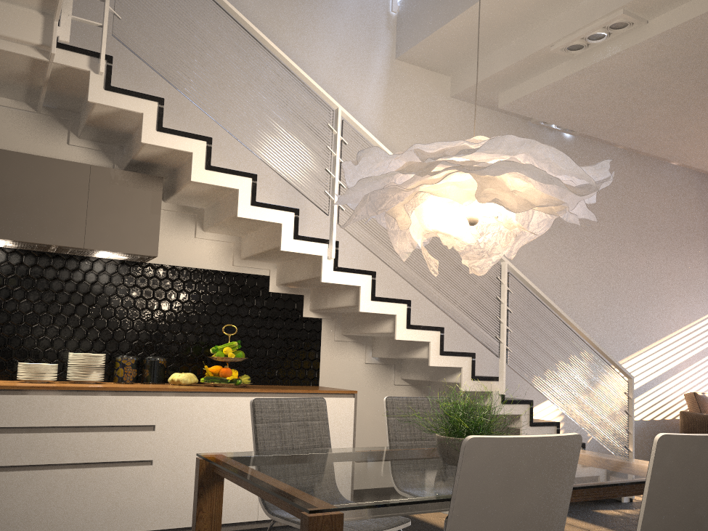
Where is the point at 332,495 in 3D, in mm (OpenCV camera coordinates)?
(-59, 651, 1789)

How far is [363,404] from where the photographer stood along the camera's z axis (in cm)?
520

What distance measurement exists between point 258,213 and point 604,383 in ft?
10.6

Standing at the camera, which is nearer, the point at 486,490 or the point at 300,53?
the point at 486,490

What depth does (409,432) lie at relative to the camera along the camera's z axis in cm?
334

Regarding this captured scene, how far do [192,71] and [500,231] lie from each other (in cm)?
212

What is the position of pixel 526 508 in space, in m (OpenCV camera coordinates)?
(0.47, 0.67, 1.73)

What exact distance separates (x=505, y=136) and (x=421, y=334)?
2490 mm

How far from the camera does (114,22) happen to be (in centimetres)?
360

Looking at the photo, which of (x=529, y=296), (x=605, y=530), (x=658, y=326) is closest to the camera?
(x=605, y=530)

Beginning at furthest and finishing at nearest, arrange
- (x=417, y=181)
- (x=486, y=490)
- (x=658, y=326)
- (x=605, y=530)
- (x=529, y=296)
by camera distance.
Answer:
1. (x=658, y=326)
2. (x=529, y=296)
3. (x=605, y=530)
4. (x=417, y=181)
5. (x=486, y=490)

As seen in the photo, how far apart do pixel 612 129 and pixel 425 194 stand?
14.3 ft

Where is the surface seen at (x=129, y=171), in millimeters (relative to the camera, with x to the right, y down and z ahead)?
(-1531, -642, 4421)

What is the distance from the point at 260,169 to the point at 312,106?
97 cm

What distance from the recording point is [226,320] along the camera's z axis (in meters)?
4.69

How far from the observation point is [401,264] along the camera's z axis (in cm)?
439

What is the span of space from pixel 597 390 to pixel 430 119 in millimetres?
2751

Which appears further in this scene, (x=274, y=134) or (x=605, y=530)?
(x=605, y=530)

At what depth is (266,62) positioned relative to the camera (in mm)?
4041

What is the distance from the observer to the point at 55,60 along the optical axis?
11.4 feet

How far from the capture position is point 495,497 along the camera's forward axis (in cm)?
167

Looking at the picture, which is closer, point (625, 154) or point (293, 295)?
point (293, 295)

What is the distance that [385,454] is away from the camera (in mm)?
2643
